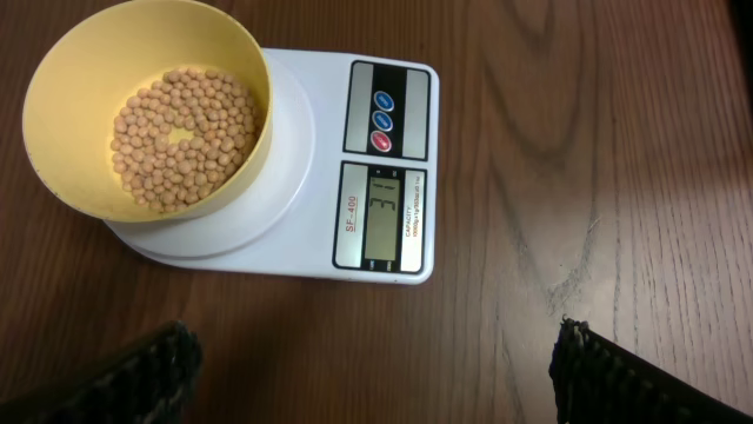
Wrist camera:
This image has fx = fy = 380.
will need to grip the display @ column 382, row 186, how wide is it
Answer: 2 cm
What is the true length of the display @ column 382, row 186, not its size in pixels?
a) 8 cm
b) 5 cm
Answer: b) 5 cm
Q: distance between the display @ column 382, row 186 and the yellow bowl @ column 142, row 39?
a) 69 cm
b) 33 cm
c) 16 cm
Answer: c) 16 cm
